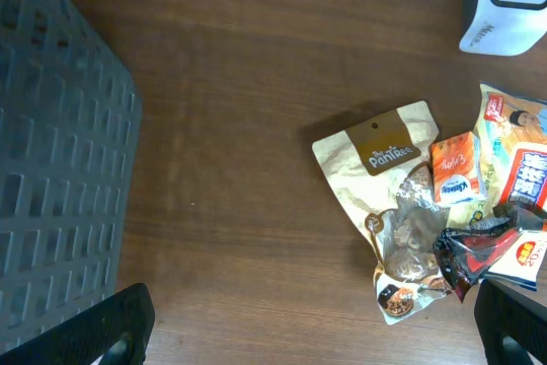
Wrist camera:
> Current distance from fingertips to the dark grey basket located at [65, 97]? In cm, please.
26.7 cm
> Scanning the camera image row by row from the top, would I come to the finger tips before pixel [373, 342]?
yes
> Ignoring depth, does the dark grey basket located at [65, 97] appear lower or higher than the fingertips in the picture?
higher
